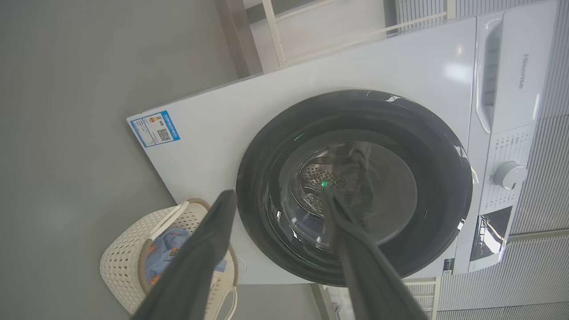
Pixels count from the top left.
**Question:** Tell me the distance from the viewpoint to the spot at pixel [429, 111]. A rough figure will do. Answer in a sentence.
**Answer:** That's 34 centimetres.

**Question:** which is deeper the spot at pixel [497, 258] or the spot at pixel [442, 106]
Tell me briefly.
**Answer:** Looks like the spot at pixel [497, 258].

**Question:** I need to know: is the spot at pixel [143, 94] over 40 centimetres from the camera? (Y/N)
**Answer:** Y

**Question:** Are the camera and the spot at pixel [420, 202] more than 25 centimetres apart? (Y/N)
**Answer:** Y

